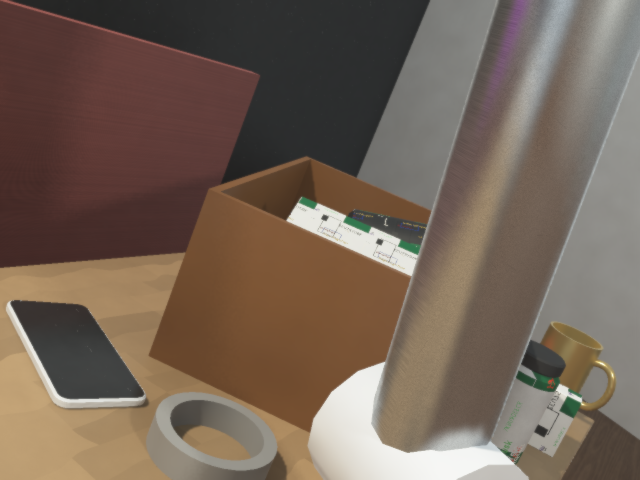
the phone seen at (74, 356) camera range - 60 cm
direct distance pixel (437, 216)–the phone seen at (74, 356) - 38 cm
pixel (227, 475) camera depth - 51 cm
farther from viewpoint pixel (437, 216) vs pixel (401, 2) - pixel (401, 2)
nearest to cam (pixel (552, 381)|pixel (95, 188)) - pixel (552, 381)
